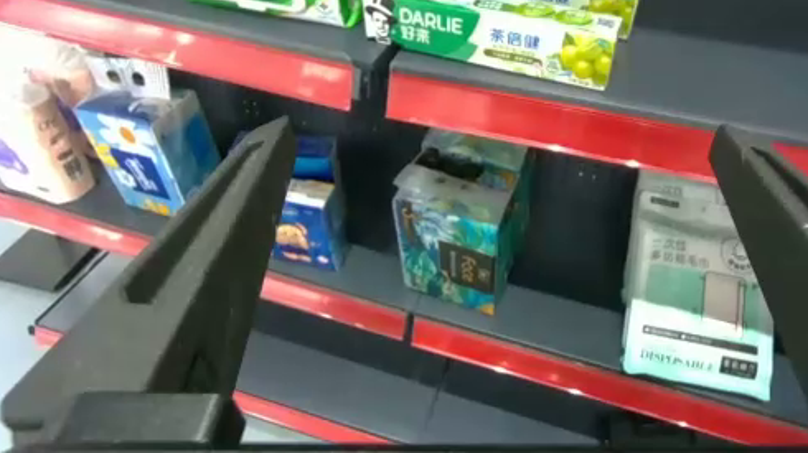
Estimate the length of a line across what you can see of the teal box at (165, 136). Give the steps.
Actual span: about 15.3 cm
Edges: (107, 169), (204, 115)
Span in the image = sqrt((204 - 107)^2 + (169 - 115)^2) = 111 px
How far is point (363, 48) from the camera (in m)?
0.46
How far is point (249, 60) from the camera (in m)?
0.47
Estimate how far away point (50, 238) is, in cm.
131.2
